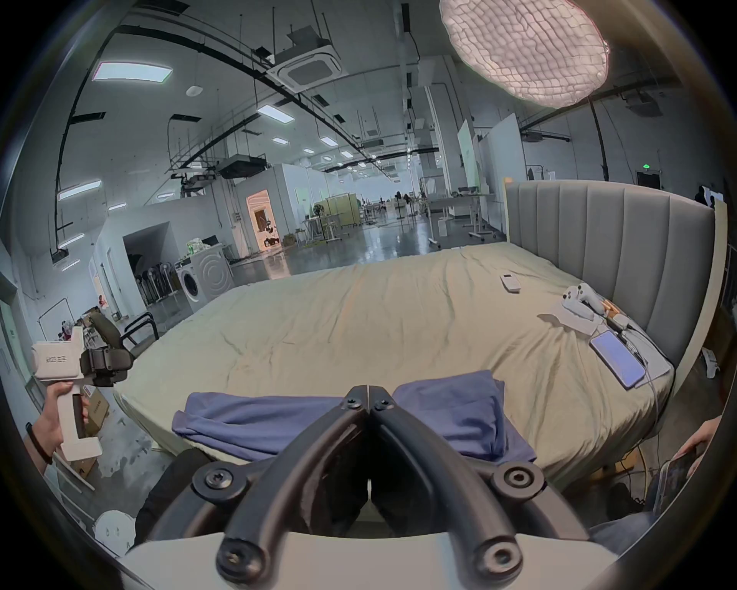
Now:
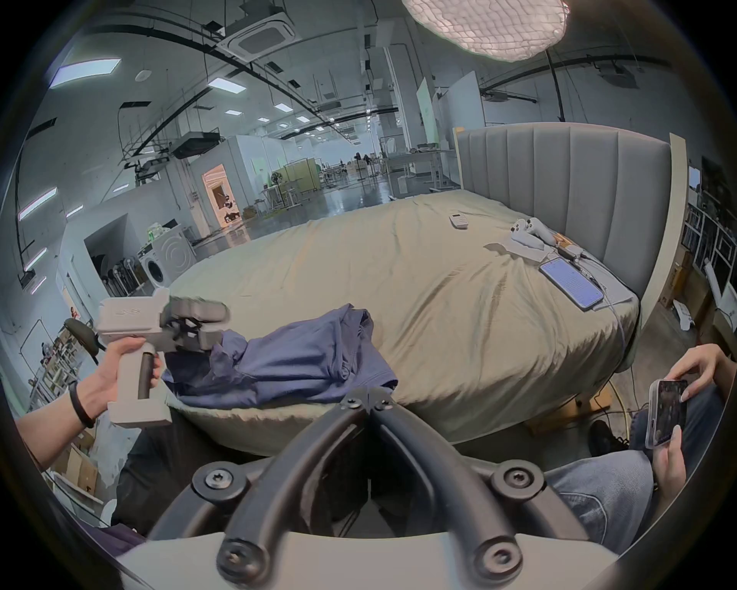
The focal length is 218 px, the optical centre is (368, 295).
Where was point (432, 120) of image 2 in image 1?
[473, 163]
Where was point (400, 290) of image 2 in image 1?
[457, 364]
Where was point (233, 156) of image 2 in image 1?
[277, 183]
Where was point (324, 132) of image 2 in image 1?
[365, 168]
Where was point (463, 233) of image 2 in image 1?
[515, 298]
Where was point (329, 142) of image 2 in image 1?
[370, 178]
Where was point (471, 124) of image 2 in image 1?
[513, 170]
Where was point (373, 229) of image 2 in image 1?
[423, 285]
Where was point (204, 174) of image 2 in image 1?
[248, 197]
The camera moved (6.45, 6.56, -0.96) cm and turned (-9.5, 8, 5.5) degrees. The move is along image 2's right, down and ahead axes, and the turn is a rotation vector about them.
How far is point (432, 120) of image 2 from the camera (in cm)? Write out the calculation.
In image 1: (473, 163)
Lens distortion: too large to triangulate
Estimated depth ≈ 295.3 cm
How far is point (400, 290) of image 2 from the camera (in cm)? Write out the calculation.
In image 1: (457, 364)
Lens distortion: too large to triangulate
Estimated depth ≈ 45.4 cm
